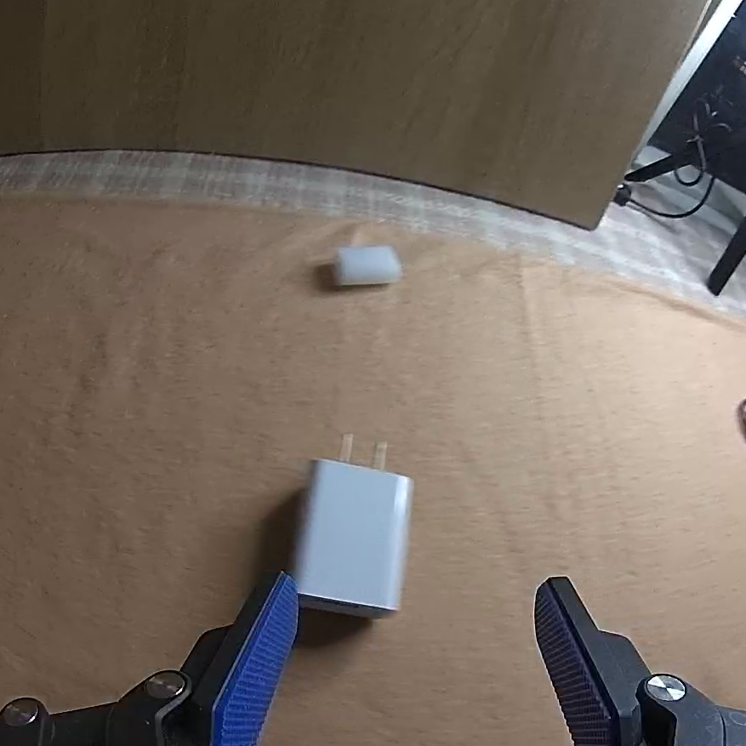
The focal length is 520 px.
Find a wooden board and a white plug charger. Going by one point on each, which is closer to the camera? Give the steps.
Wooden board: pixel (260, 19), depth ≈ 20.3 cm
White plug charger: pixel (356, 537), depth ≈ 16.2 cm
Depths: 16.2 < 20.3
Answer: white plug charger
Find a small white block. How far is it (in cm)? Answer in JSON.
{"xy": [367, 264], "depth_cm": 23.5}
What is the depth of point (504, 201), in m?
0.314
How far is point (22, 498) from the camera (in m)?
0.153
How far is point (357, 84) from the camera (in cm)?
24.4
